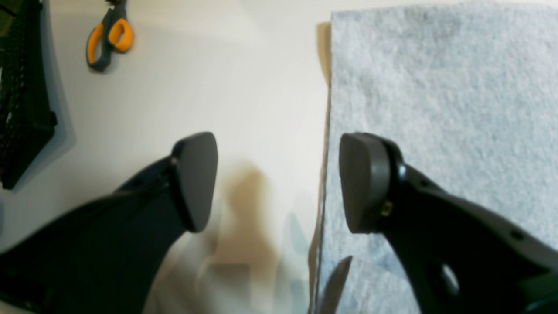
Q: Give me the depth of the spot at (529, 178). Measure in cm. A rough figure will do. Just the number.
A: 14
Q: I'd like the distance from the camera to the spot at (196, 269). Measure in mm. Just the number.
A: 212
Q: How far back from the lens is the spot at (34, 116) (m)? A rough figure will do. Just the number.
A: 0.29
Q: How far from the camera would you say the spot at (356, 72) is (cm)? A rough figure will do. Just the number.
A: 21
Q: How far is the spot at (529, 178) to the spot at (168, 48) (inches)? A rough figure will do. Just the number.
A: 14
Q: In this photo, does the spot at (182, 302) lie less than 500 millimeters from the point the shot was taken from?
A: Yes.
